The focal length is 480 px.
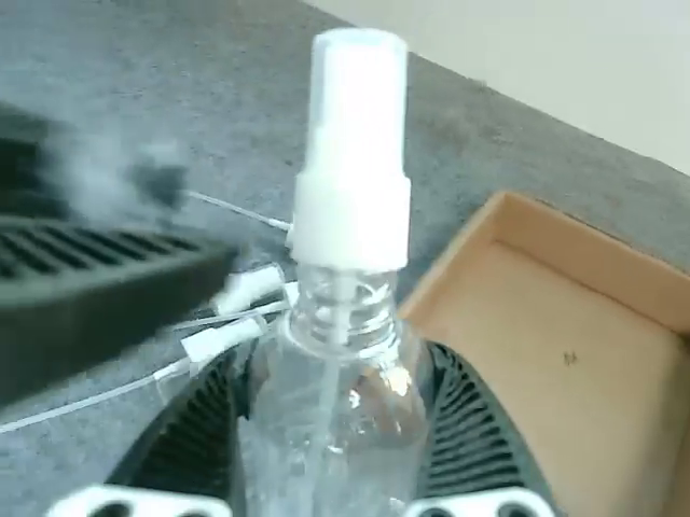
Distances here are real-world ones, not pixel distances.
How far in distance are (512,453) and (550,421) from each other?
187 mm

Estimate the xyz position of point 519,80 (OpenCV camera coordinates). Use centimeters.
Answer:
(14.2, -15.7, 42.9)

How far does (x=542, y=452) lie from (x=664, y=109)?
0.29 meters

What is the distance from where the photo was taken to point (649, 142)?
0.39 m

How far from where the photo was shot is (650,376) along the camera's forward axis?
270 mm

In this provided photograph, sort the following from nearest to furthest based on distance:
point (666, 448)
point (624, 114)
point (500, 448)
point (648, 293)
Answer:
1. point (500, 448)
2. point (666, 448)
3. point (648, 293)
4. point (624, 114)

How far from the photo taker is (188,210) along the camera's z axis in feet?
1.07

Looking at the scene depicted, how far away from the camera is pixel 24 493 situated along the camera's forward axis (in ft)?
0.69

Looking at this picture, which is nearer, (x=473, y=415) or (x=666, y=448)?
(x=473, y=415)

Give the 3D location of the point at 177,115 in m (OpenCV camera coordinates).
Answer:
(-0.145, -0.115, 0.391)

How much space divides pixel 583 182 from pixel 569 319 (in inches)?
5.24

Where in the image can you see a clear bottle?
[332, 389]

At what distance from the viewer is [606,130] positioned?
1.333ft

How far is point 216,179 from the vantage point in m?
0.35

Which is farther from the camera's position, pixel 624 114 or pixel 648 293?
pixel 624 114

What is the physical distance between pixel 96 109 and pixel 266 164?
0.495 ft

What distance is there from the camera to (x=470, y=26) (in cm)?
43.1

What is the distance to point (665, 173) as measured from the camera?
0.39 m
